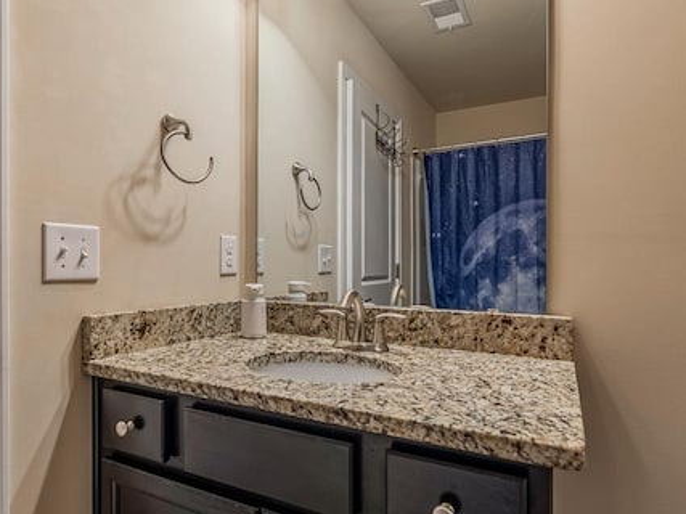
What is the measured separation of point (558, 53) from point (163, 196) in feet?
3.35

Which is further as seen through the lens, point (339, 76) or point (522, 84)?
point (339, 76)

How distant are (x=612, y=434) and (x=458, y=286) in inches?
18.1

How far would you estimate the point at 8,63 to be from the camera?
848 mm

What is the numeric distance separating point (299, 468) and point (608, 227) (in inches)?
32.9

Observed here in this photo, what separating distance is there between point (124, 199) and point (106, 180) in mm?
61

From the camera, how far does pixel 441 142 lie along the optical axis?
4.17ft

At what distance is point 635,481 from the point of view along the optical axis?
1.03 m

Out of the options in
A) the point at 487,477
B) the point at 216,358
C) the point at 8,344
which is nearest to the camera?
the point at 487,477

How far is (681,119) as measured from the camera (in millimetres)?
1009

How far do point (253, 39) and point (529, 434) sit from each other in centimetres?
140

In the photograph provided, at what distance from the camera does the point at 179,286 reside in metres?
1.23

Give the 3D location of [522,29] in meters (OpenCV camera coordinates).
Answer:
(0.43, -0.55, 1.16)

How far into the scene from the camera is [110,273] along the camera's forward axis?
104 centimetres

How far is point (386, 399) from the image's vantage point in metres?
0.75

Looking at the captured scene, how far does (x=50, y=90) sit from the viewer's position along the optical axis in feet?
3.05

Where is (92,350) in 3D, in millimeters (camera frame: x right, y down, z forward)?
(-556, 208, 977)

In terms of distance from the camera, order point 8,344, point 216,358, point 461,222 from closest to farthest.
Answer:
1. point 8,344
2. point 216,358
3. point 461,222

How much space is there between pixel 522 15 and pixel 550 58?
14cm

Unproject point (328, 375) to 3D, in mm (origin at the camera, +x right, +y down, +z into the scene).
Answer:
(-40, 296, 1147)

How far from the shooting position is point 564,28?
3.65 ft

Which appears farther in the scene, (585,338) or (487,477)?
(585,338)
